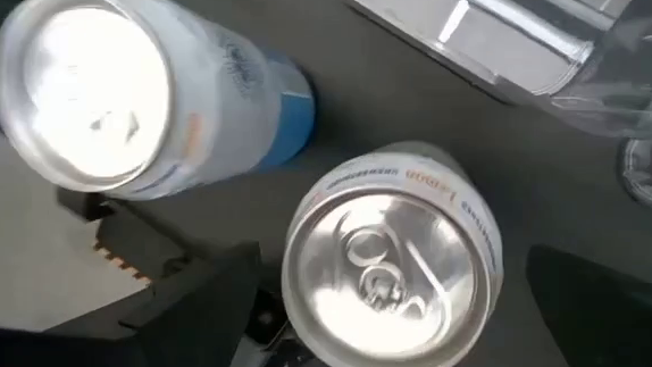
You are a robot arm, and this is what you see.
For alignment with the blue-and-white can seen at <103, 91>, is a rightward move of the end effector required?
No

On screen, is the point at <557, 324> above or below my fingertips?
Below

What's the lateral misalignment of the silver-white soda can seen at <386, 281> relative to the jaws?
Left by 0.3 centimetres

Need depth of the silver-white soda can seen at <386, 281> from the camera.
Approximately 9.7 centimetres

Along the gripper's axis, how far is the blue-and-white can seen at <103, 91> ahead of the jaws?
Approximately 1.0 centimetres

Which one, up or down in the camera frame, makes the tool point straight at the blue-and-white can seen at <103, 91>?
Up

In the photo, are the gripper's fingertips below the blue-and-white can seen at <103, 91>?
Yes

